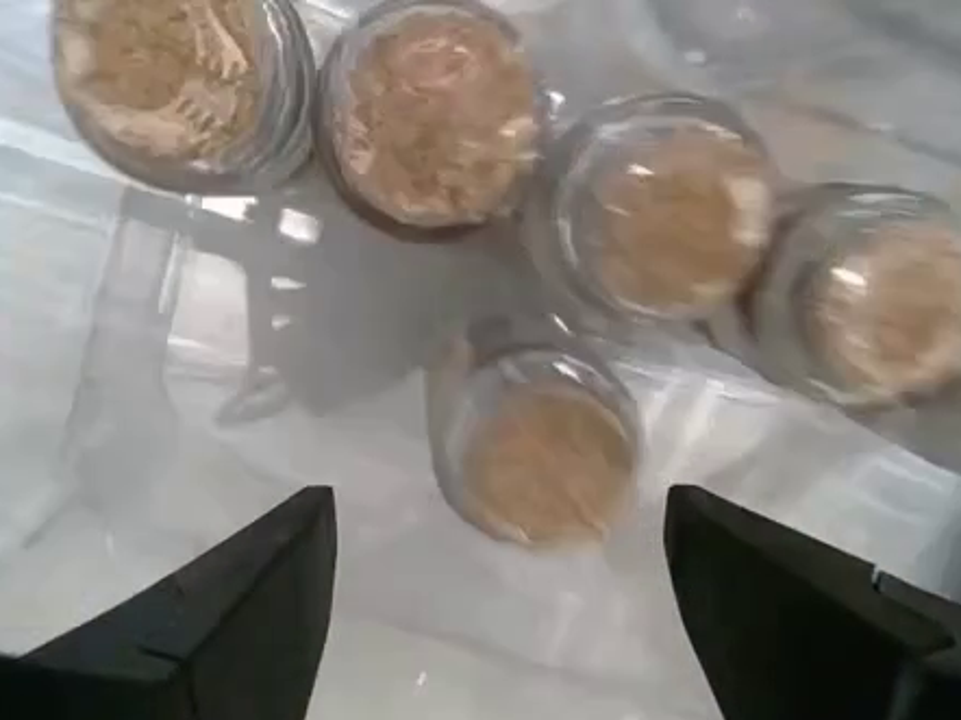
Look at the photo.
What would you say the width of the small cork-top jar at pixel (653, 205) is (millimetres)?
Something like 37 millimetres.
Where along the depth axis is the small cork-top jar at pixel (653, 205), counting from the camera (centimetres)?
Maybe 11.1 centimetres.
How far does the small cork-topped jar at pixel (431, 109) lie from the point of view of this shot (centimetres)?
About 10.8 centimetres from the camera.
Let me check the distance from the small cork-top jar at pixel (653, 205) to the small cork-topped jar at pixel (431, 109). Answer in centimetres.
The distance is about 3.8 centimetres.
